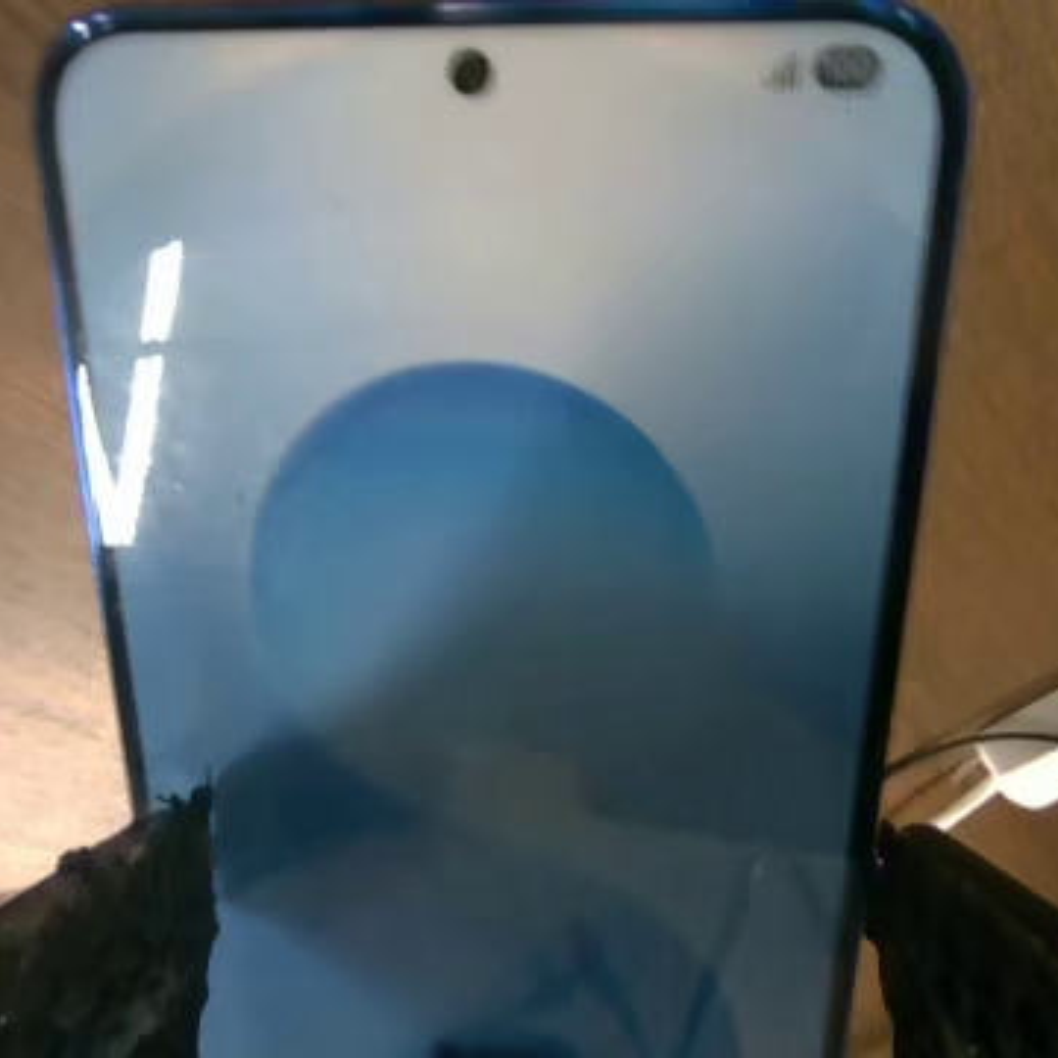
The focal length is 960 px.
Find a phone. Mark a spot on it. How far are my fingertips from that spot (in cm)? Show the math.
Where the fingertips would meet: at (552, 869), depth ≈ 9.5 cm
Phone: at (498, 263), depth ≈ 7.5 cm
Ahead = object depth − fingertip depth = 7.5 − 9.5 = -2.0 cm
Right of the fingertips ≈ -0.4 cm
Down from the fingertips ≈ -5.5 cm
Total distance = √(ahead² + right² + down²) = √((-2.0)² + (-0.4)² + (-5.5)²) = 5.9 cm
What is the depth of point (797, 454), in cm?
7.8
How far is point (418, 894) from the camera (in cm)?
9.4
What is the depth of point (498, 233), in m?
0.074
